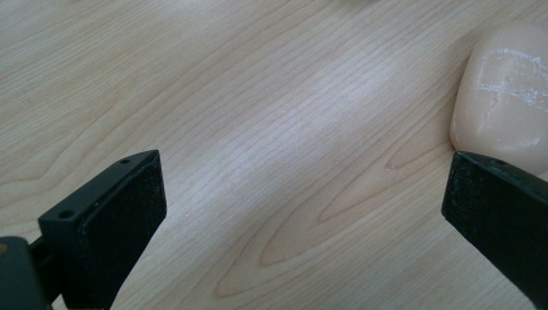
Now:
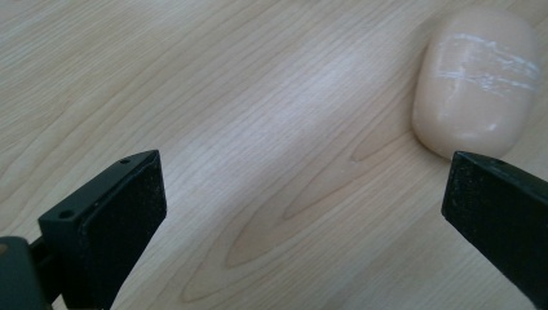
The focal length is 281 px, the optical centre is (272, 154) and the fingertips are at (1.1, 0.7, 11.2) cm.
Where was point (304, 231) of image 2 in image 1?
[339, 235]
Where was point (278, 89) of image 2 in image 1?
[317, 95]
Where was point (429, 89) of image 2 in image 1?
[470, 102]
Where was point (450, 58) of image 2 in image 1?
[493, 72]
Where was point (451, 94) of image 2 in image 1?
[493, 107]
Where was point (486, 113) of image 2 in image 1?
[530, 127]
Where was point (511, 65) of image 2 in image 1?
out of view
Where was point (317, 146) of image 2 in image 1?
[354, 152]
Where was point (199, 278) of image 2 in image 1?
[234, 274]
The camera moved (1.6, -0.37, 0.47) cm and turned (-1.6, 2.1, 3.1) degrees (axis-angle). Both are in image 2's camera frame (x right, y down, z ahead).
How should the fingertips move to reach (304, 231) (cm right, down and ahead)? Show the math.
In image 1: (339, 235)
Lens distortion: small
Corrected for the turn = (339, 235) rotated by (1.6, -2.1, -3.1) degrees = (332, 223)
Disparity in x = 332 - 304 = 28 px
Pixels from centre = 332 - 272 = 60 px
Depth = (focal length × move right - pixels from centre × move ahead) / disparity = (281 × 1.6 - 60 × 0.47) / 28 = (449.6 - 28.2) / 28 = 421.4 / 28 = 15.0 cm
Right of the camera = (x - centre x) × depth / focal length = (304 - 272) × 15.0 / 281 = 1.7 cm
Down from the camera = (y - centre y) × depth / focal length = (231 - 154) × 15.0 / 281 = 4.1 cm
Offset = (right, down, depth) - fingertips = (1.7, 4.1, 15.0) - (1.1, 0.7, 11.2) = (0.6, 3.4, 3.8) cm
Between the fingers? no
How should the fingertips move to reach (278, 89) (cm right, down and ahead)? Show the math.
In image 1: (317, 95)
Lens distortion: small
Corrected for the turn = (317, 95) rotated by (1.6, -2.1, -3.1) degrees = (303, 85)
Disparity in x = 303 - 278 = 25 px
Pixels from centre = 303 - 272 = 31 px
Depth = (focal length × move right - pixels from centre × move ahead) / disparity = (281 × 1.6 - 31 × 0.47) / 25 = (449.6 - 14.57) / 25 = 435.03 / 25 = 17.4 cm
Right of the camera = (x - centre x) × depth / focal length = (278 - 272) × 17.4 / 281 = 0.4 cm
Down from the camera = (y - centre y) × depth / focal length = (89 - 154) × 17.4 / 281 = -4.0 cm
Offset = (right, down, depth) - fingertips = (0.4, -4.0, 17.4) - (1.1, 0.7, 11.2) = (-0.7, -4.7, 6.2) cm
Between the fingers? no
